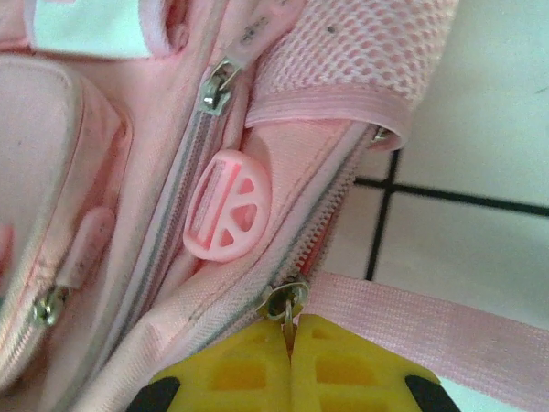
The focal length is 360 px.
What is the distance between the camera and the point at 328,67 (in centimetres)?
8.7

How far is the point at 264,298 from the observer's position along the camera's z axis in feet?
0.276

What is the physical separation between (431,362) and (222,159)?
0.294 feet

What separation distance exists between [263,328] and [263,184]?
0.111 ft

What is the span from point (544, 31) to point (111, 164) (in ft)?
0.535

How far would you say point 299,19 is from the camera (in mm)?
95

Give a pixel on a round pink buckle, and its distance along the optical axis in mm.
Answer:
(228, 206), 93 mm

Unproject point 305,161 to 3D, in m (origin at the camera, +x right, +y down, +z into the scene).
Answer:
(0.007, -0.011, 0.087)

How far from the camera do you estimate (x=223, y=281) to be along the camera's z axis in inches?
3.43

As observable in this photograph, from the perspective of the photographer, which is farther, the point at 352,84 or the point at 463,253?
the point at 463,253

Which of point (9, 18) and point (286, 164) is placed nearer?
point (286, 164)

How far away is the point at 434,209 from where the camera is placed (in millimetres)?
135

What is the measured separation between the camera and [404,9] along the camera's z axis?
83 mm

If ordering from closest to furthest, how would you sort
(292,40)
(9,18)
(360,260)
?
(292,40) < (360,260) < (9,18)

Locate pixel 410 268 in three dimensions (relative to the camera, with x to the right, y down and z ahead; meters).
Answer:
(0.052, 0.024, 0.137)

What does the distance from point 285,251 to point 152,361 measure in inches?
1.92

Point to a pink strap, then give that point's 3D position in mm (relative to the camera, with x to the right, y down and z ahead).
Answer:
(446, 325), at (54, 38, 112)

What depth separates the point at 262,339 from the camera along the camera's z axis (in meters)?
0.079

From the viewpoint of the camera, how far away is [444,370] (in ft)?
0.368
